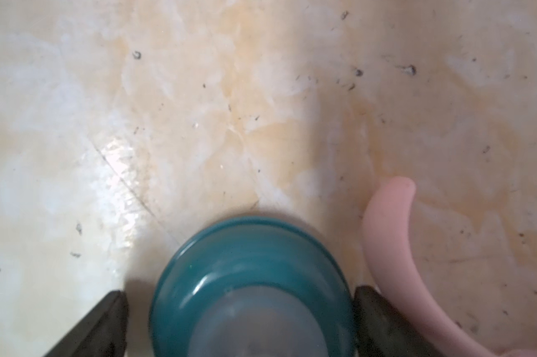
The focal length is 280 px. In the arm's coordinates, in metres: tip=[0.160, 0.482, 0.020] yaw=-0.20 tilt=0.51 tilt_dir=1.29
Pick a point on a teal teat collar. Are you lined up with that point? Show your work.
Teal teat collar: at (248, 250)
Going straight down, the gripper lands at: (238, 314)
Error right in the picture: about 0.002 m
Error up in the picture: about 0.024 m
Picture right, in the arm's axes = (cos(yaw), sin(yaw)) = (cos(-0.20), sin(-0.20)) = (0.980, -0.199)
Picture up, in the arm's axes = (-sin(yaw), cos(yaw)) = (0.199, 0.980)
Move = error right * picture right + error up * picture up = 0.002 * (0.980, -0.199) + 0.024 * (0.199, 0.980) = (0.007, 0.023) m
Target = tip + move = (0.160, 0.482) + (0.007, 0.023) = (0.167, 0.505) m
Distance to move = sqrt(0.007^2 + 0.023^2) = 0.024 m
Lined up (within 0.02 m)? 0.024 >= 0.02, so no
